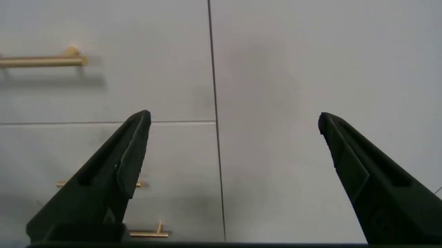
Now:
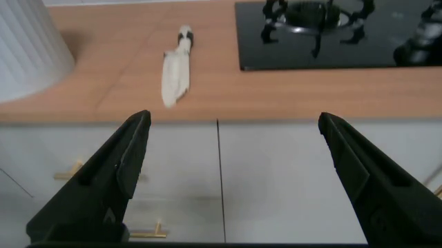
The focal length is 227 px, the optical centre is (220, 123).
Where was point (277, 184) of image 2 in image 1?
[305, 85]
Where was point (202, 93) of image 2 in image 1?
out of view
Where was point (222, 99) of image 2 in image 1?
out of view
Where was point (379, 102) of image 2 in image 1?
out of view
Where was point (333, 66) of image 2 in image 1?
out of view
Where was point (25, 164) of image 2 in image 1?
out of view
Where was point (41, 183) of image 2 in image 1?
out of view
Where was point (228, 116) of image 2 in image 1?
out of view
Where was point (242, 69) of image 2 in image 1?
out of view
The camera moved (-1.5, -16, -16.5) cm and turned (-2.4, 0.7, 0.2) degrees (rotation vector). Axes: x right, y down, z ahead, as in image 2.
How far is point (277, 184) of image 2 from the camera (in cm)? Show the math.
Same point in image 1: (305, 85)
Lens distortion: small
With the camera's turn undone = (305, 85) rotated by (2.4, -0.7, -0.2) degrees = (302, 75)
Parallax in y = 75 - 184 = -109 px
Pixels from centre = 75 - 123 = -48 px
Depth = (focal length · move down - pixels from centre · move ahead) / parallax = (227 · (-16) - (-48) · (-16.5)) / (-109) = (-3632 - 792) / (-109) = -4424 / (-109) = 40.6 cm
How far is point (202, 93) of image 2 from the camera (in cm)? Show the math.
Same point in image 1: out of view, so can't triangulate
Depth by eye ≈ 29.8 cm
